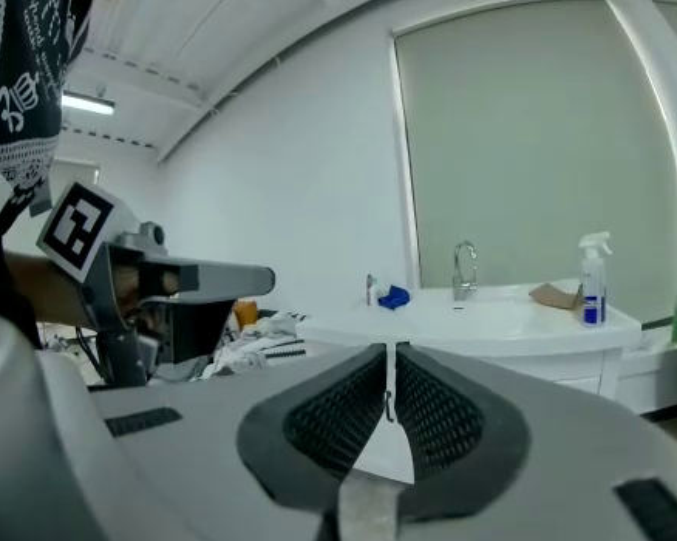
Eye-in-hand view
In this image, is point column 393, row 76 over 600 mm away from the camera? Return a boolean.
true

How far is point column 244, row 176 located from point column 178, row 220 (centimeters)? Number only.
165.4

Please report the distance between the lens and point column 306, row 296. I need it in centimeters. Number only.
151.5

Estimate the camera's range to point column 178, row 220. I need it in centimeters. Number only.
284.1

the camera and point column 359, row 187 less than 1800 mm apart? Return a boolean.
true

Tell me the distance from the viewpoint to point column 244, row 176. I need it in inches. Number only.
72.9

